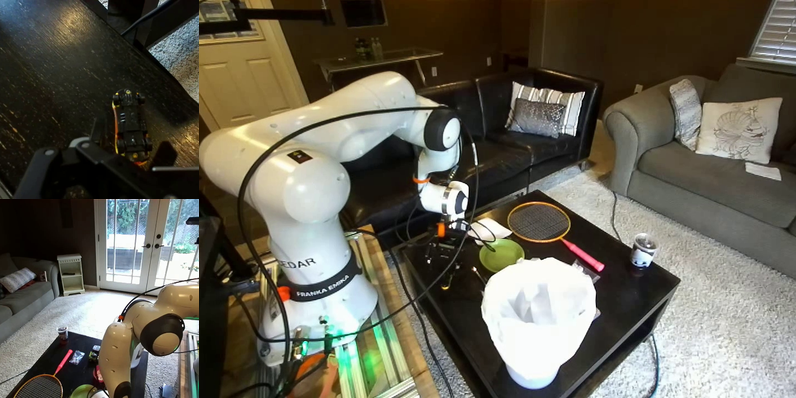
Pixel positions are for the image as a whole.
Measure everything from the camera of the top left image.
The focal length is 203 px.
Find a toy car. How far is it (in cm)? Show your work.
Location: (132, 124)
Edges: (115, 128), (146, 126)
Size in the image = √((146 - 115)² + (128 - 126)²) = 31 px
Actual size ≈ 2.8 cm
Distance = focal length · actual size / size in the image = 203 · 2.8 / 31 = 18.3 cm
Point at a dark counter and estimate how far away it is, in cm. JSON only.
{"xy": [35, 69], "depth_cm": 21.0}
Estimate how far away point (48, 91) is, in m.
0.204
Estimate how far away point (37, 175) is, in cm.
9.0
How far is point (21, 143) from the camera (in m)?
0.183
